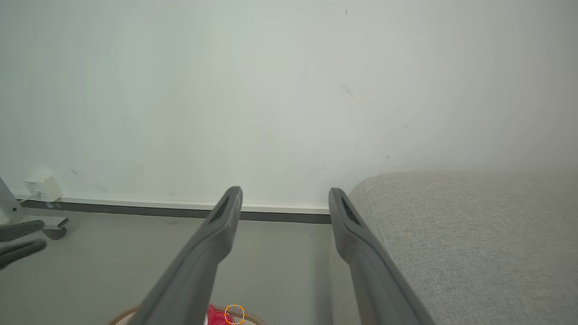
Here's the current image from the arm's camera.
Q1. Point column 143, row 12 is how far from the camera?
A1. 48 cm

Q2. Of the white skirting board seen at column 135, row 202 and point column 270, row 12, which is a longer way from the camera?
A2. the white skirting board seen at column 135, row 202

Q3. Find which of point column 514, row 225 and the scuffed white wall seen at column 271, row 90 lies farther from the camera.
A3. the scuffed white wall seen at column 271, row 90

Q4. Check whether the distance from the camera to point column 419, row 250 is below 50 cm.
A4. yes

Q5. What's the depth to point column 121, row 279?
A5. 59 cm

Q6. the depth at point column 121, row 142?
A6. 66 cm

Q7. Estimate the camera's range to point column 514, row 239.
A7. 22 cm

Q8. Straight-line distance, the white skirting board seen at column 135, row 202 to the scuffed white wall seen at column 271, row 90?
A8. 64 cm

